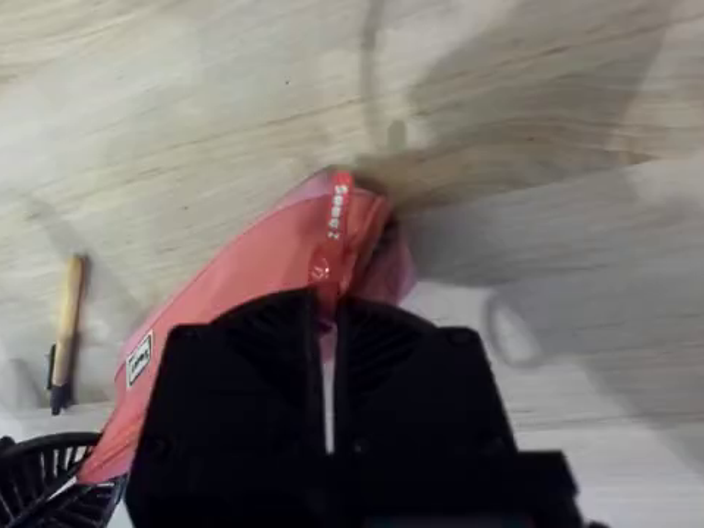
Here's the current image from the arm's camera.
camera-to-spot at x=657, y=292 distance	10 inches
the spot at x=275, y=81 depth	11 inches
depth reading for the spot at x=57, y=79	12 inches
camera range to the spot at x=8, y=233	14 inches
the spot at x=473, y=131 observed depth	10 inches
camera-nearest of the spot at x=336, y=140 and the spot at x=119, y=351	the spot at x=336, y=140
